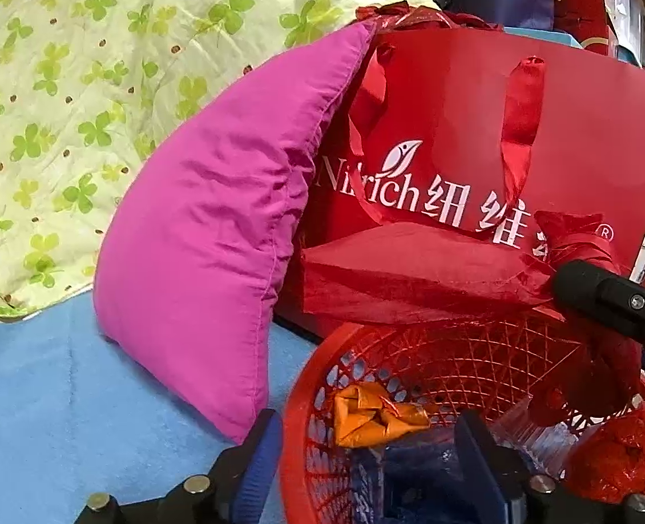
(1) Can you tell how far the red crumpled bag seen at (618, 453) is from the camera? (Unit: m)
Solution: 0.107 m
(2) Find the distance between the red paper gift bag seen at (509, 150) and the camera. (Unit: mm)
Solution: 214 mm
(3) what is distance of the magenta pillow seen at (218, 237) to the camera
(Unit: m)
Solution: 0.266 m
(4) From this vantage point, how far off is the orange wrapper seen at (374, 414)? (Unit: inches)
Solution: 5.5 in
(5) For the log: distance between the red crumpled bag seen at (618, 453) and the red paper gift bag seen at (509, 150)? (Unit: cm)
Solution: 20.3 cm
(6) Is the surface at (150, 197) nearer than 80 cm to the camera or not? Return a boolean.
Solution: true
